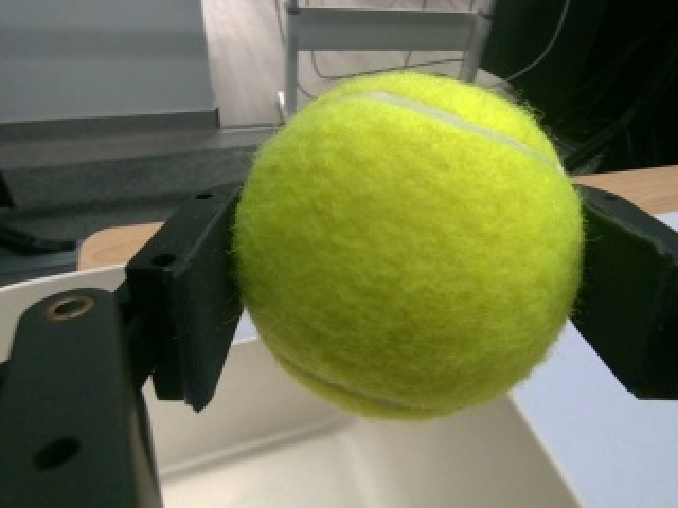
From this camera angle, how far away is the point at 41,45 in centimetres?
143.5

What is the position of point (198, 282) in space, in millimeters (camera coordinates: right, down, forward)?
(-24, 5, 82)

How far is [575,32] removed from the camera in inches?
63.92

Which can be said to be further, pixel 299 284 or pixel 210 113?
pixel 210 113

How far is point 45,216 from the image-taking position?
4.470 ft

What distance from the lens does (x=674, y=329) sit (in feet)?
0.245

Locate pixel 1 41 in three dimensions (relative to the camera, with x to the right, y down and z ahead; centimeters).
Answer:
(-97.8, -61.9, 139.9)

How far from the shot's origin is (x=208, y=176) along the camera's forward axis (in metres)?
1.570

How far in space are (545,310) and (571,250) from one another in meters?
0.013

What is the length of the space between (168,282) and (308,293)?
0.023 m

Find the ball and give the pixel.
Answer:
[409, 238]

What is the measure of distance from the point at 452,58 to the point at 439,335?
2646mm

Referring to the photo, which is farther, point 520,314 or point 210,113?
point 210,113

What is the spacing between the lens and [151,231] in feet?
1.341

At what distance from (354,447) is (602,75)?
175.8cm

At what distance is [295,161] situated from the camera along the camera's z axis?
83 millimetres

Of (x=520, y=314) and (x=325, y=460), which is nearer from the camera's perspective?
(x=520, y=314)

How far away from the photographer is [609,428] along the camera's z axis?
0.295 m
